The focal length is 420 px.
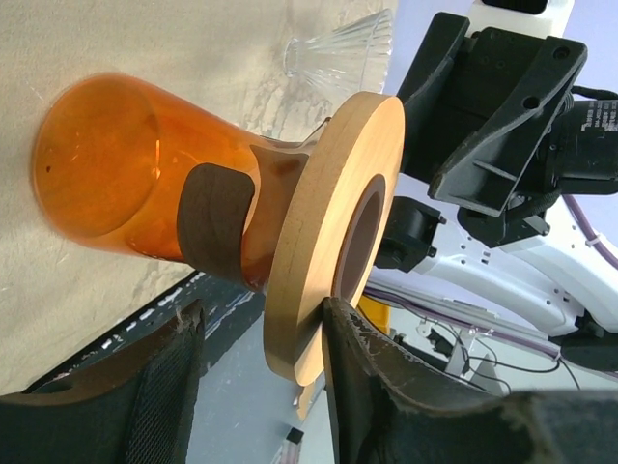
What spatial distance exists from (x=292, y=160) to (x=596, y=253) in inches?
14.97

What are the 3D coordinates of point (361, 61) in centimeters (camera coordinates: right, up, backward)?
(4.4, 14.4, -35.2)

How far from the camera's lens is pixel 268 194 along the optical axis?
153 millimetres

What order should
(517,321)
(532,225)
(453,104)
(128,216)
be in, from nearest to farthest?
1. (128,216)
2. (453,104)
3. (532,225)
4. (517,321)

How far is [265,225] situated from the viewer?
0.497ft

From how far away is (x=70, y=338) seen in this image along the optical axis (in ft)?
0.746

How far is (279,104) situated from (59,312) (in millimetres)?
255

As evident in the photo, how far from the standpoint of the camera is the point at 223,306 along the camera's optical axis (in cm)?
38.8

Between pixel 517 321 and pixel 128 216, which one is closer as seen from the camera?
pixel 128 216

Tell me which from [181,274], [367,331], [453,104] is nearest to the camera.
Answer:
[367,331]

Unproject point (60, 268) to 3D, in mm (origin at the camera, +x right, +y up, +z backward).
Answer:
(-129, -19, -208)

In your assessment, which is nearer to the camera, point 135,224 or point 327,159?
point 327,159

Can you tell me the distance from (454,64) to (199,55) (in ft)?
0.525

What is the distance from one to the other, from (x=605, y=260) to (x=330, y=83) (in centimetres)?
31.8

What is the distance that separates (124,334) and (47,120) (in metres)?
0.147

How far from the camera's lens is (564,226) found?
15.41 inches

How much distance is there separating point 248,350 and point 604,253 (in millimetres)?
380

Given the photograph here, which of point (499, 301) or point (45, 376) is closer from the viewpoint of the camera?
point (45, 376)

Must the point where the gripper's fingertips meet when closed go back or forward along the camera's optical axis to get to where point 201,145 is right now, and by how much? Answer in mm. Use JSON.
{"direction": "forward", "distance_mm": 24}

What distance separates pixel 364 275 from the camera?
207 millimetres

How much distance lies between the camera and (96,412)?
0.193ft

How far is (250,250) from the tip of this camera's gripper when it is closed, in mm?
23

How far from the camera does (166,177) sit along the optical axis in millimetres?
168

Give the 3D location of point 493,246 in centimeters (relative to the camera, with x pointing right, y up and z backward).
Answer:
(17.3, -1.3, -39.5)

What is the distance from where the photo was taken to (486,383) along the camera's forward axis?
0.876 metres

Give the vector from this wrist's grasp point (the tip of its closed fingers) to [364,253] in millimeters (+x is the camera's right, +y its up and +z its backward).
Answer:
(39, 16, -46)

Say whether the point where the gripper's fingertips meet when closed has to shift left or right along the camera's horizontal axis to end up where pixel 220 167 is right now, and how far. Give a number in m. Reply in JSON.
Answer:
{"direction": "left", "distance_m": 0.021}
